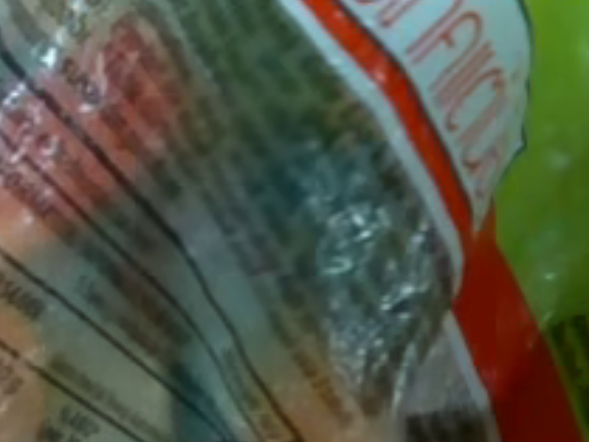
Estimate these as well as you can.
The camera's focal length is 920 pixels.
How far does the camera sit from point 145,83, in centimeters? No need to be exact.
7
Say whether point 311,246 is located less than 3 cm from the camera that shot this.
No
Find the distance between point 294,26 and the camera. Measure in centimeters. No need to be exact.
7
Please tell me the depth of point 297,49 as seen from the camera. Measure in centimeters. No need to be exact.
7
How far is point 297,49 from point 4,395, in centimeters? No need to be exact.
4
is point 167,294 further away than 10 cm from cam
No
